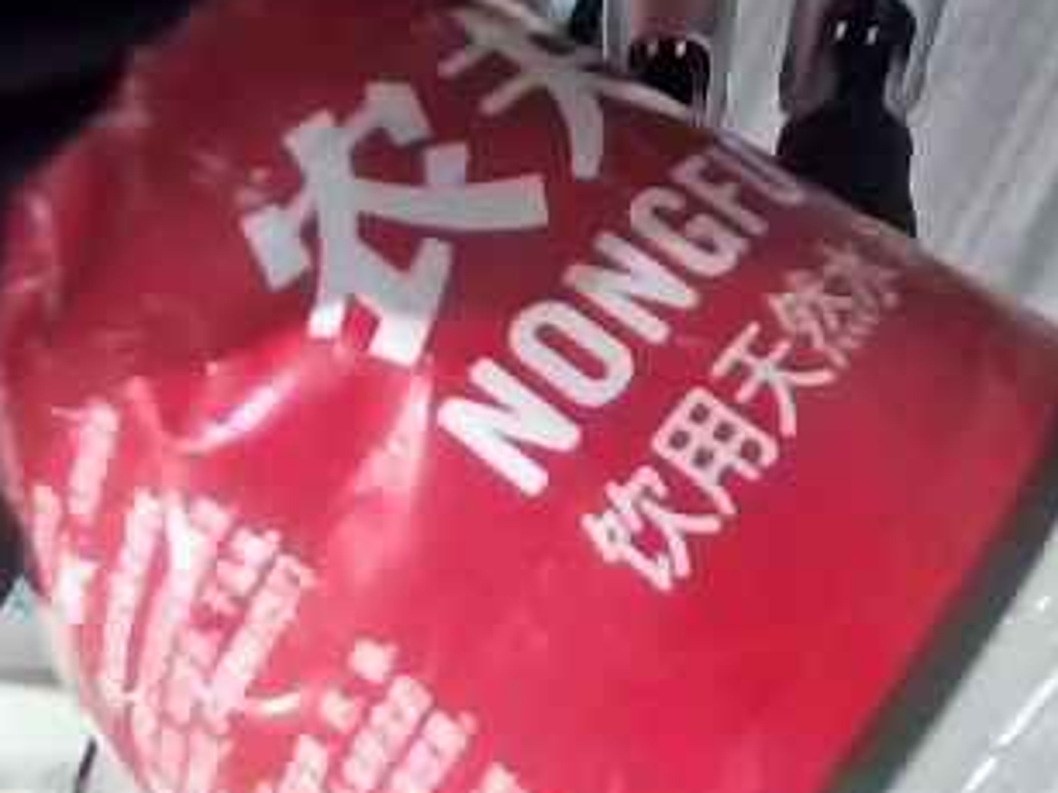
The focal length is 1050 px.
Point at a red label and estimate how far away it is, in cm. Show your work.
Pixel: (501, 474)
Opposite edges: (7, 254), (840, 782)
Apparent span = sqrt((840 - 7)^2 + (782 - 254)^2) = 986 px
Actual span: about 6.9 cm
Distance from the camera = focal length * actual span / apparent span = 1050 * 6.9 / 986 = 7.3 cm
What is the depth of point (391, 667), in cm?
7.0
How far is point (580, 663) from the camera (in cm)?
6.7
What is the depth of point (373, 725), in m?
0.070
